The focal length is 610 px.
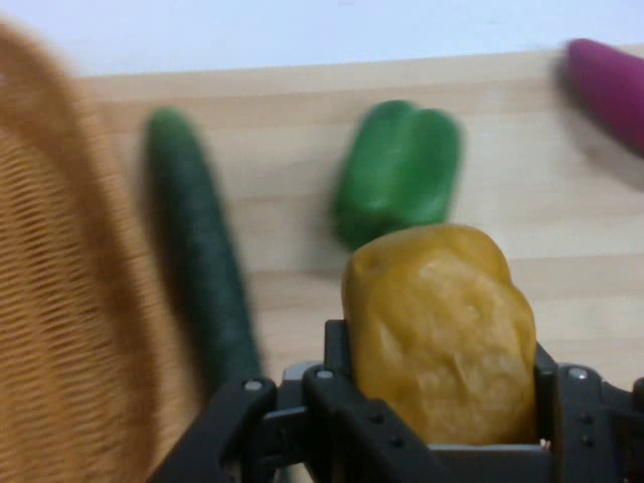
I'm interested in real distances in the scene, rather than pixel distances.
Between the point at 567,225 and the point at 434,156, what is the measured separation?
105mm

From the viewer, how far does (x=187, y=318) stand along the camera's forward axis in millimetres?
325

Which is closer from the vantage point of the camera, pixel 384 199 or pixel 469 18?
pixel 384 199

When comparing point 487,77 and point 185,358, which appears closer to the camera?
point 185,358

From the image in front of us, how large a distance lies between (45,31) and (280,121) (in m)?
0.166

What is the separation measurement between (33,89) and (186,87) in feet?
0.291

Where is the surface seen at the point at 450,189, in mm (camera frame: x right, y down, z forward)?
(65, -26, 309)

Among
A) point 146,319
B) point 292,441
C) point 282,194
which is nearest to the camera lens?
point 292,441

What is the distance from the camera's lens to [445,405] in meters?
0.132

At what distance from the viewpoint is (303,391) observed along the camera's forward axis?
13.4 centimetres

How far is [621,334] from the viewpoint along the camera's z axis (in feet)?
1.128

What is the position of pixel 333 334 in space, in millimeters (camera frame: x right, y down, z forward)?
(3, 24, 156)

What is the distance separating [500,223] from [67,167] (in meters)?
0.249

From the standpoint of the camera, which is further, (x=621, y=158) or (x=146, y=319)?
(x=621, y=158)

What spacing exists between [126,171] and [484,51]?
0.239 metres

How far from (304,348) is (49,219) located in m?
0.158

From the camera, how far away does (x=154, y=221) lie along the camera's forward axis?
1.168ft

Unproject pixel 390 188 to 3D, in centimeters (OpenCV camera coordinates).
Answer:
(3.4, -2.6, 30.5)

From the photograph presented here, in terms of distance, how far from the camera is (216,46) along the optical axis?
1.299 feet

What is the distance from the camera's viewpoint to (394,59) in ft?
1.293

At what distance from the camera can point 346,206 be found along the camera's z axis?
0.998 feet

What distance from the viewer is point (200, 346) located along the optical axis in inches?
12.31

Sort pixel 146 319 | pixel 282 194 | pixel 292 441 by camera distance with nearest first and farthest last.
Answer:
pixel 292 441
pixel 146 319
pixel 282 194
